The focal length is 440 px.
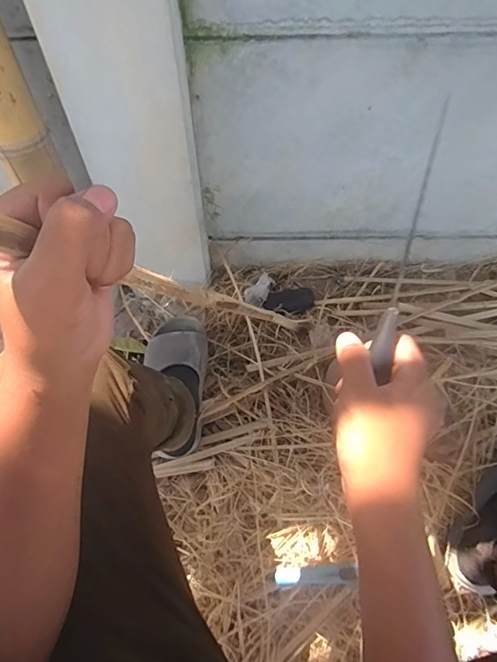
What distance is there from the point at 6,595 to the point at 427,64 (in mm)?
782

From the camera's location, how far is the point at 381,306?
3.128 feet

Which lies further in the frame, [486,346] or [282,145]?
[486,346]

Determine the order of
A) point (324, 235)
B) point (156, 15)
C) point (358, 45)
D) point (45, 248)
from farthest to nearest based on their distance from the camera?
1. point (324, 235)
2. point (358, 45)
3. point (156, 15)
4. point (45, 248)

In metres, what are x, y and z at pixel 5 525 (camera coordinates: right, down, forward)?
(-0.150, 0.120, 0.270)

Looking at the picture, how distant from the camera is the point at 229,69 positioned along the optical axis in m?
0.646

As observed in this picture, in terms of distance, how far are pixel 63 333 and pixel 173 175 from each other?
21.55 inches

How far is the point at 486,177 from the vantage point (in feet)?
2.654

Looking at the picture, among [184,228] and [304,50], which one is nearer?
[304,50]

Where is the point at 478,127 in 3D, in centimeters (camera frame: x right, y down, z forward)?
(38.3, -33.9, 72.0)

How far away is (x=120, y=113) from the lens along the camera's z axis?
0.636 m

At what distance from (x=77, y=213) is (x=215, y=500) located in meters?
0.671

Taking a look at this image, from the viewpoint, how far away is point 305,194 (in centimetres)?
84.6

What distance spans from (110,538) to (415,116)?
2.394 ft

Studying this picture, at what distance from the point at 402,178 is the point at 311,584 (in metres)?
0.713

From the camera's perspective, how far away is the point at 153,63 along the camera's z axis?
580 millimetres

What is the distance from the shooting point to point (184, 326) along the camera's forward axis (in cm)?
91.6

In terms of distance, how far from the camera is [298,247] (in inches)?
38.59

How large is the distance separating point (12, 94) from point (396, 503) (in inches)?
25.96

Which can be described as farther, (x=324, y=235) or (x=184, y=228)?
(x=324, y=235)

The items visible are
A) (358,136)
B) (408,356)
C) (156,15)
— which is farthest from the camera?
(358,136)

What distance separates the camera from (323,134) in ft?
2.380

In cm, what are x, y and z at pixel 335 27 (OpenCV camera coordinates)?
(12.1, -41.9, 59.5)
